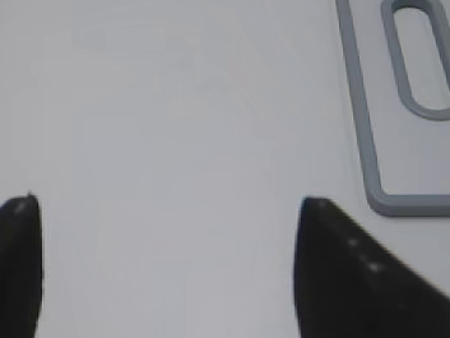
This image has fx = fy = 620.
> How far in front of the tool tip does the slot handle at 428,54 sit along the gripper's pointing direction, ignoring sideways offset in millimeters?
292 mm
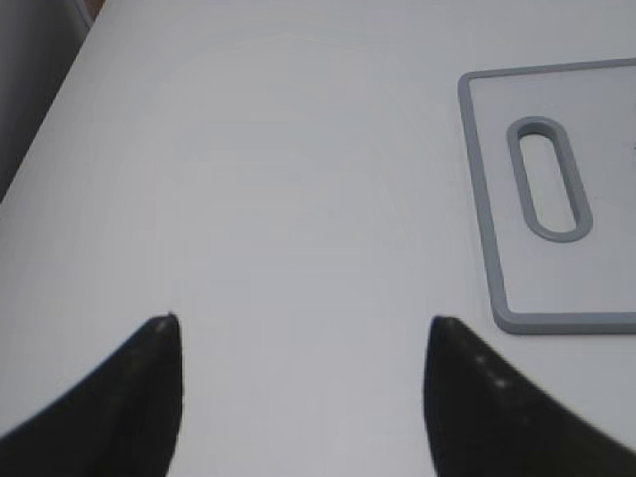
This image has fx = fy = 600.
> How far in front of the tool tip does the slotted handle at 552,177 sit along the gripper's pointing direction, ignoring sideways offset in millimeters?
293 mm
